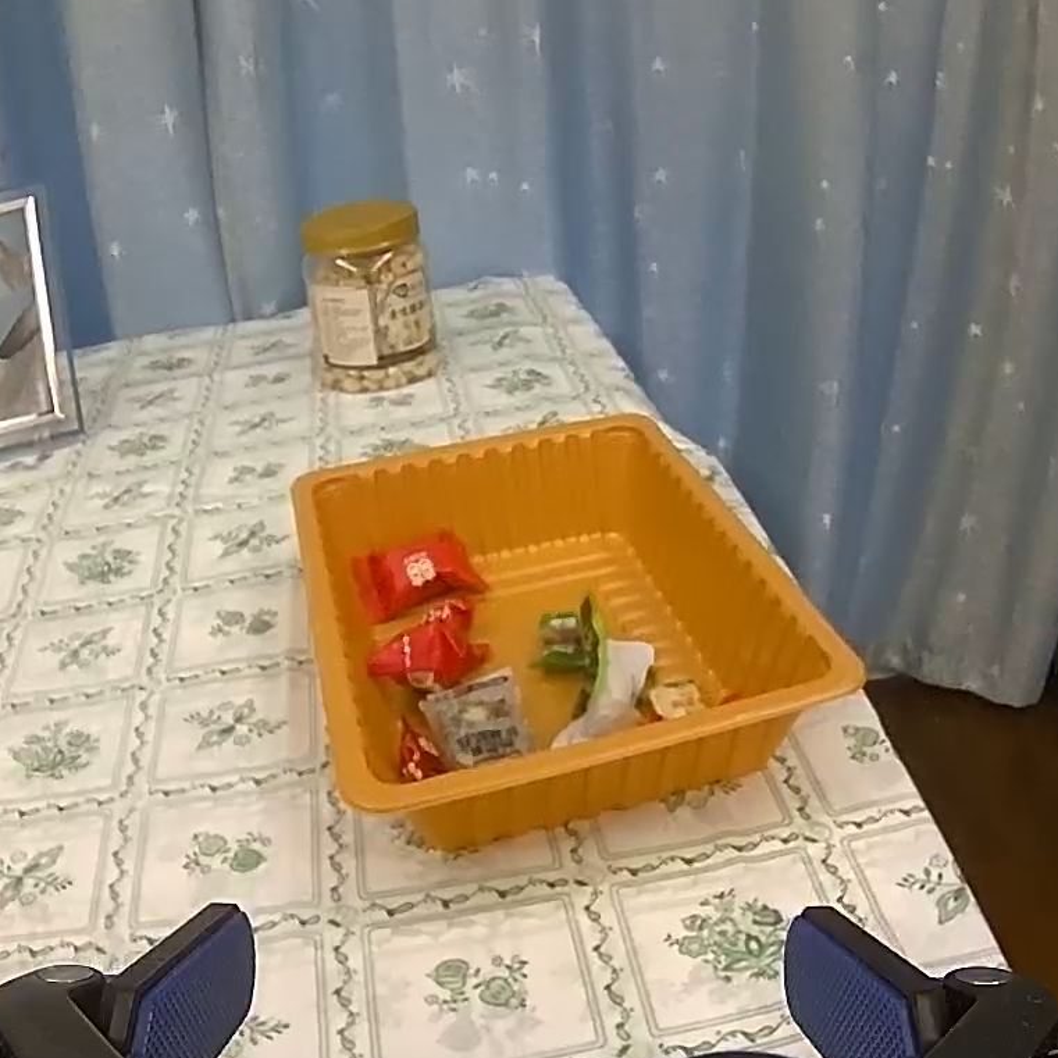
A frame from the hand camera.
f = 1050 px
Left or right: in which direction does the orange tray @ (782, 602) need to move to be horizontally centred, with the camera kept still?

left

Which way must the grey sachet move to reach the orange tray @ (782, 602), left or right?

right

Is the orange tray @ (782, 602) less wide than 10 cm? Yes or no?

no

